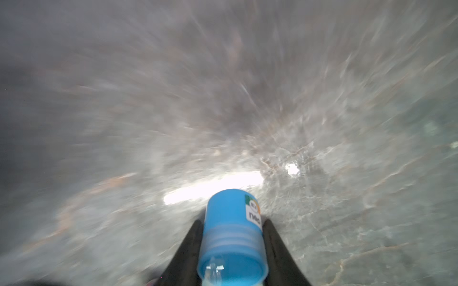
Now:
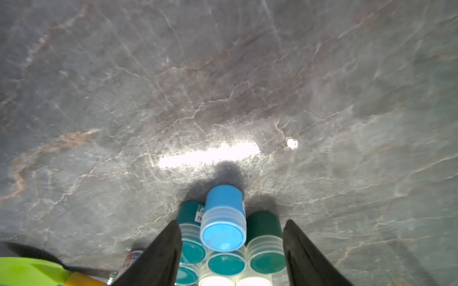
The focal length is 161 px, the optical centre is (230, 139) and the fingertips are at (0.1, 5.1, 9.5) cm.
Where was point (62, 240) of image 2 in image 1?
[89, 273]
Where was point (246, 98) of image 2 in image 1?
[238, 143]
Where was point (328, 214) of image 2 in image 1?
[316, 228]
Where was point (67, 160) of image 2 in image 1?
[104, 199]
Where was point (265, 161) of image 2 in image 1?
[257, 187]
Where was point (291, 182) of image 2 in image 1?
[280, 203]
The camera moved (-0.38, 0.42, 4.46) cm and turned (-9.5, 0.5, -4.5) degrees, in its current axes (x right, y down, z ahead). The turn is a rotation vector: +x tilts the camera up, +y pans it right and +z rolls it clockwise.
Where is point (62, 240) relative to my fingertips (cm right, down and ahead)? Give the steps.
Same point in image 1: (89, 273)
Lens distortion: small
With the camera's turn undone = (89, 273) rotated by (9.5, -0.5, 4.5) degrees = (94, 224)
Shift in x = 94 - 62 = 32 px
Pixels from centre = 94 - 230 = -136 px
Depth = (focal length * move right - pixels from centre * move ahead) / shift = (161 * (-0.38) - (-136) * 4.46) / 32 = (-61.18 - (-606.56)) / 32 = 545.38 / 32 = 17.0 cm
Right of the camera ~ -17.8 cm
Down from the camera ~ 10.0 cm
From the fingertips = (right, down, depth) - fingertips = (-17.8, 10.0, 17.0) - (0.1, 5.1, 9.5) = (-17.9, 4.9, 7.5) cm
If I closed now, would that point be between the fingertips? no
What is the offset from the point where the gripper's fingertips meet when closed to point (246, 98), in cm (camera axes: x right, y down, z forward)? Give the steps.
Same point in image 1: (238, 143)
Lens distortion: small, but non-square pixels can throw off triangulation
Depth ~ 10.5 cm
Right of the camera ~ 1.1 cm
Down from the camera ~ -2.5 cm
From the fingertips = (right, down, depth) - fingertips = (1.1, -2.5, 10.5) - (0.1, 5.1, 9.5) = (1.0, -7.6, 1.0) cm
If I closed now, would that point be between the fingertips? no
